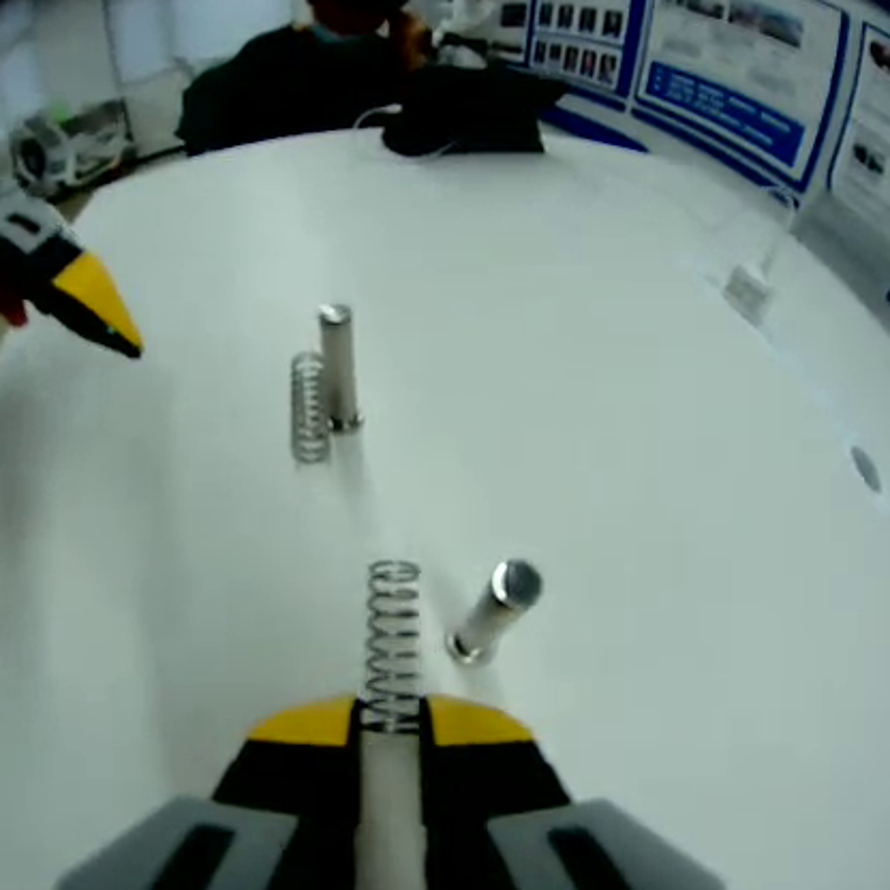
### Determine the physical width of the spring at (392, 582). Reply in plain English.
The physical width of the spring at (392, 582) comes out to 0.7 inches.

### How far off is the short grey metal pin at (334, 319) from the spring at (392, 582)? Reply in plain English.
The segment joining the spring at (392, 582) and the short grey metal pin at (334, 319) has a length of 3.5 inches.

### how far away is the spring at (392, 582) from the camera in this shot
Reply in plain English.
The estimated depth of the spring at (392, 582) from the camera is 5.9 inches.

